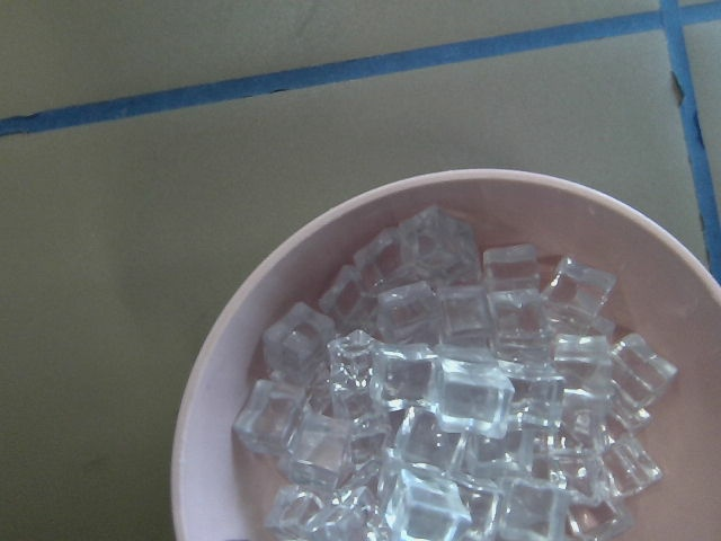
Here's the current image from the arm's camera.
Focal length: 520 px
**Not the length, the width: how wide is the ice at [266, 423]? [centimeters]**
2.2 centimeters

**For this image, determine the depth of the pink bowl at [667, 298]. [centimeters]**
19.5 centimeters

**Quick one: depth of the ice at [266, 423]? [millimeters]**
211 millimeters

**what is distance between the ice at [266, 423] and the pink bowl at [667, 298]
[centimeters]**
16.2 centimeters

